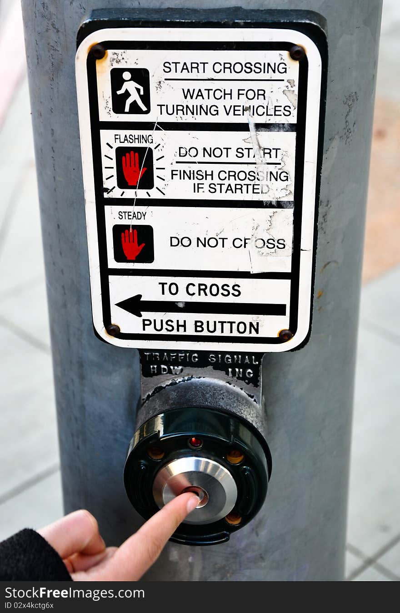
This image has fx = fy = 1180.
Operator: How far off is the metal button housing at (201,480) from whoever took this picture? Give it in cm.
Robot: Roughly 95.9 cm
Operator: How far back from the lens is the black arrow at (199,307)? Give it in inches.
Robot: Roughly 37.0 in
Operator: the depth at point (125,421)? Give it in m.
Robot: Roughly 1.049 m
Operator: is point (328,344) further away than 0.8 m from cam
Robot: Yes
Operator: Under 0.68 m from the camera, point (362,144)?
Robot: No
